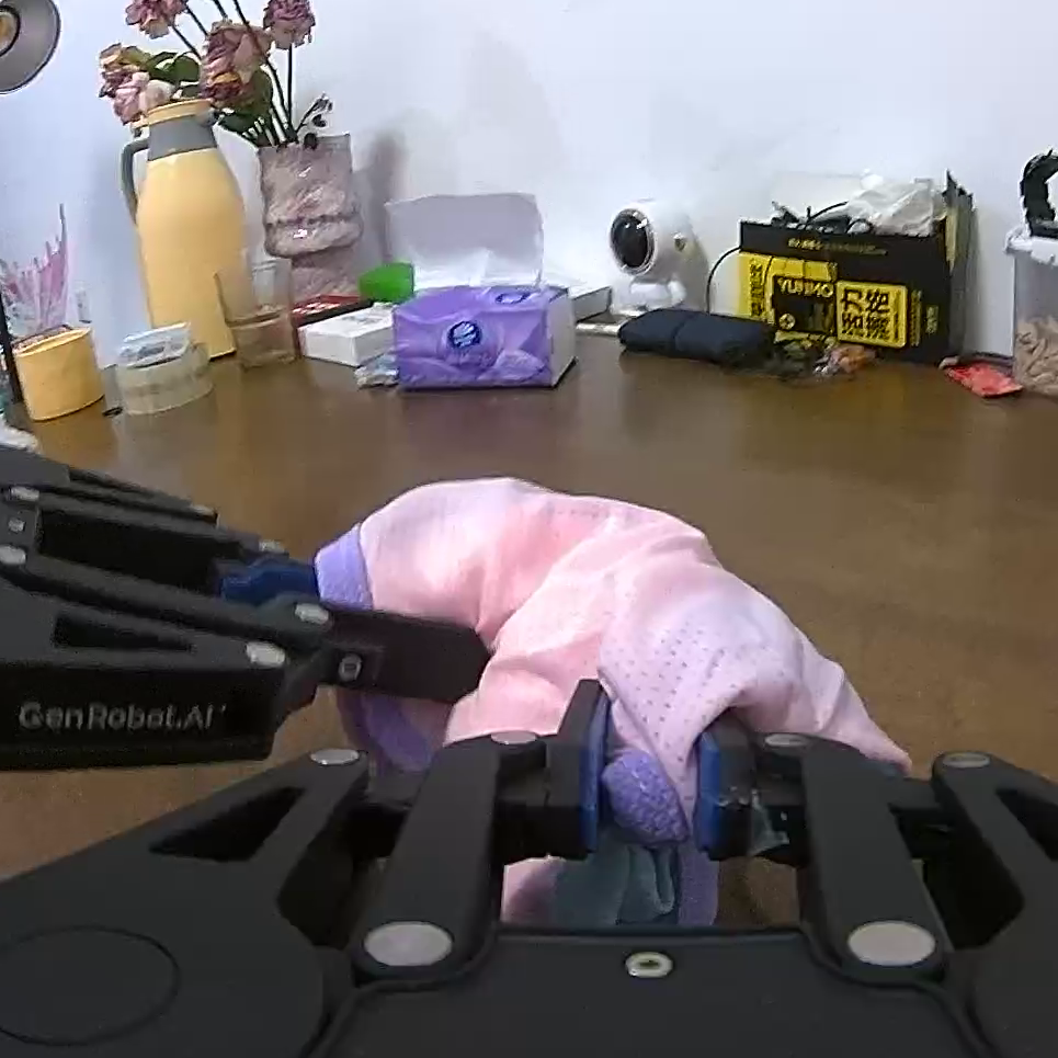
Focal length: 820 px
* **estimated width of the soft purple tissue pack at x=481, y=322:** 0.125 m
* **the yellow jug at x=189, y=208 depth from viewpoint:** 0.784 m
